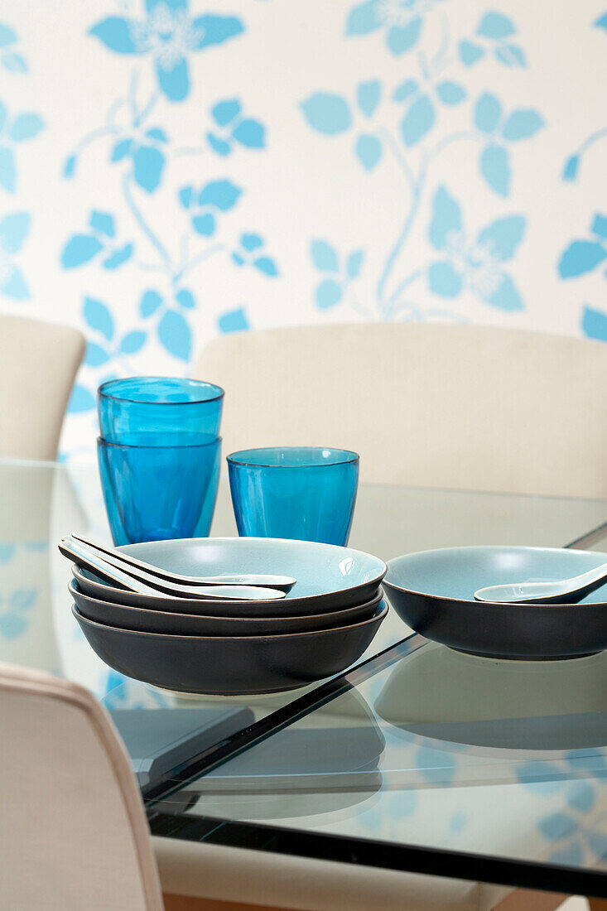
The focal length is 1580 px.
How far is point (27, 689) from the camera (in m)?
0.705
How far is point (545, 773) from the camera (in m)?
0.850
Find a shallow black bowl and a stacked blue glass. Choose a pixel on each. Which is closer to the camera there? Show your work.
Shallow black bowl: at (214, 623), depth ≈ 89.6 cm
Stacked blue glass: at (160, 456), depth ≈ 118.8 cm
Depths: 89.6 < 118.8
Closer: shallow black bowl
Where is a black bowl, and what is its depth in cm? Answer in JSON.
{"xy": [231, 656], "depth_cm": 89.5}
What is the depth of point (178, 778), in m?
0.841
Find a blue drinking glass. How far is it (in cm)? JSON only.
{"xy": [295, 492], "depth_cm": 113.0}
